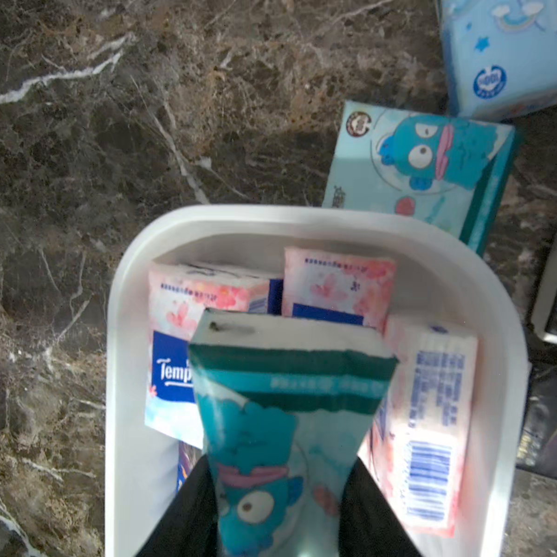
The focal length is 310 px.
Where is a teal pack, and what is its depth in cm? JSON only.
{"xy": [416, 165], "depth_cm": 13.3}
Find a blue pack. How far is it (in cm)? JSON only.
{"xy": [531, 55], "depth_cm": 11.9}
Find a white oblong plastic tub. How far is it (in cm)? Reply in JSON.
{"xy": [463, 288], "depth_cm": 11.3}
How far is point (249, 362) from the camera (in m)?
0.064
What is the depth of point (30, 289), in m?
0.250
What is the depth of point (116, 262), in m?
0.222
